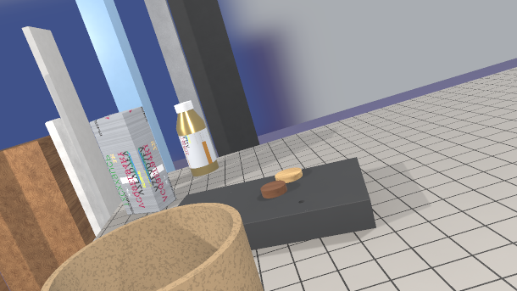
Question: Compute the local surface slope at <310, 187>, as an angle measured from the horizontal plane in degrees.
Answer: ~0 deg.

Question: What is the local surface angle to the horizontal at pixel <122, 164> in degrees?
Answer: ~90 deg.

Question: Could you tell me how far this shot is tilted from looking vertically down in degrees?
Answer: ~77 deg.

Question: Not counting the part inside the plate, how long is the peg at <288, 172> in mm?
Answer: ~6 mm.

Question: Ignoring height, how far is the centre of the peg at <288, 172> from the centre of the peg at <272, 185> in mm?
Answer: ~39 mm.

